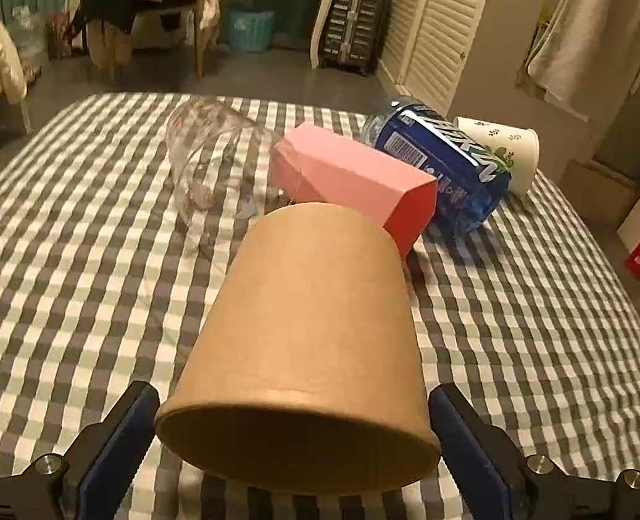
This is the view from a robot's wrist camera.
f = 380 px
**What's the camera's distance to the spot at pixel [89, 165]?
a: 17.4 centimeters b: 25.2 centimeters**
b

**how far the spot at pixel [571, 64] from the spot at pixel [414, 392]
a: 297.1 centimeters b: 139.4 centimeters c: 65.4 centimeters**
b

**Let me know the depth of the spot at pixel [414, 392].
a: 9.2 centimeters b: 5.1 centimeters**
a

